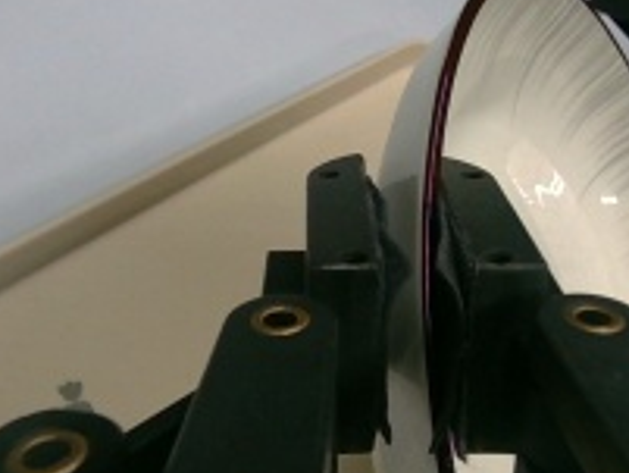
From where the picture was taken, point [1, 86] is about 22.6cm away.
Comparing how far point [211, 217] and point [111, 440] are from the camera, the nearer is point [111, 440].
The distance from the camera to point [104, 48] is 25.4cm.
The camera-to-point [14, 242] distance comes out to 19.1cm.
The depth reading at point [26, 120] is 22.4cm.
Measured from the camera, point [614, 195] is 20.4cm away.
